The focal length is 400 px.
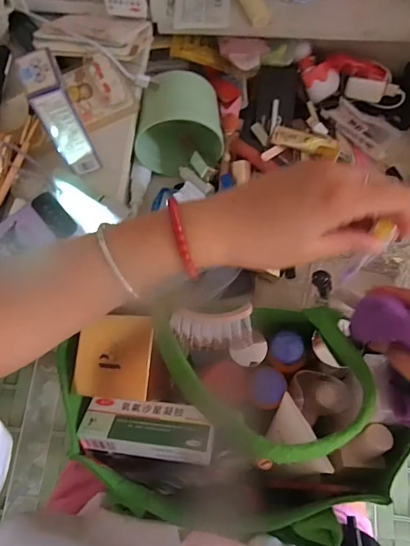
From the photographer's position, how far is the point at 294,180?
0.783 feet

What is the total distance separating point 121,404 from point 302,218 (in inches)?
11.05

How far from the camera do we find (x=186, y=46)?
1.646 feet

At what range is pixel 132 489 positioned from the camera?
0.372m

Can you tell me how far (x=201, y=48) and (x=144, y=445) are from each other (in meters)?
0.464

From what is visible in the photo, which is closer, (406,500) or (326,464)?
(326,464)

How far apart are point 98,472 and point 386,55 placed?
0.619 meters

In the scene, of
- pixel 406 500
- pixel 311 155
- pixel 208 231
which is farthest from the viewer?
pixel 406 500

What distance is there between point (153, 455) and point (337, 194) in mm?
296

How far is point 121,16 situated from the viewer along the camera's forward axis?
47.5 centimetres

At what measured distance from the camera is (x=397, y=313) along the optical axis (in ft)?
1.057

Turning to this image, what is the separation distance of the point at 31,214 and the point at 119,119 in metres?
0.144

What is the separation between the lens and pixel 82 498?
1.612 ft

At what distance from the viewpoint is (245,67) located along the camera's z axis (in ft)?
1.634

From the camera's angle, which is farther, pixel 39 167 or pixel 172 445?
pixel 39 167

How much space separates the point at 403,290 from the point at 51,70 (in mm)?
342

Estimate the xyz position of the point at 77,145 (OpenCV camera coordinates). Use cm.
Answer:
(-12.3, -12.3, 38.8)

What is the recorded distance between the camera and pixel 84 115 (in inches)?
17.42

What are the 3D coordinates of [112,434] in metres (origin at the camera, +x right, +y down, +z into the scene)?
(-0.090, 0.157, 0.393)

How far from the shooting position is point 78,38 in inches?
17.40

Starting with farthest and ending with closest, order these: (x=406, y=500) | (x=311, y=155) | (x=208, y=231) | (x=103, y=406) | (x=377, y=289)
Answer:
(x=406, y=500) → (x=311, y=155) → (x=103, y=406) → (x=377, y=289) → (x=208, y=231)

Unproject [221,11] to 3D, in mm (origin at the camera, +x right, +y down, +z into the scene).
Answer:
(20, -321, 496)

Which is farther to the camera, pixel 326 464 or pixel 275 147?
pixel 275 147
